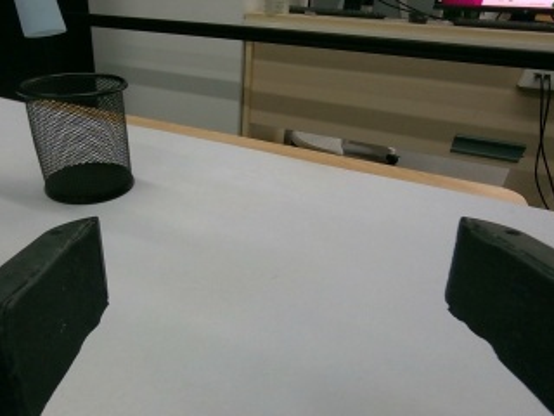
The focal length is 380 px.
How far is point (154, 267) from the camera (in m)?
0.26
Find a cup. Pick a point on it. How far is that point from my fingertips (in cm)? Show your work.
Where the fingertips would meet: at (271, 229), depth ≈ 11.2 cm
Cup: at (78, 137), depth ≈ 31.1 cm
Ahead = object depth - fingertip depth = 31.1 - 11.2 = 19.9 cm
Right of the fingertips ≈ -14.4 cm
Down from the fingertips ≈ -6.4 cm
Total distance = sqrt(ahead^2 + right^2 + down^2) = sqrt(19.9^2 + (-14.4)^2 + (-6.4)^2) = 25.4 cm
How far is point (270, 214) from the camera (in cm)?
33.9
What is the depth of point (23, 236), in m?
0.29
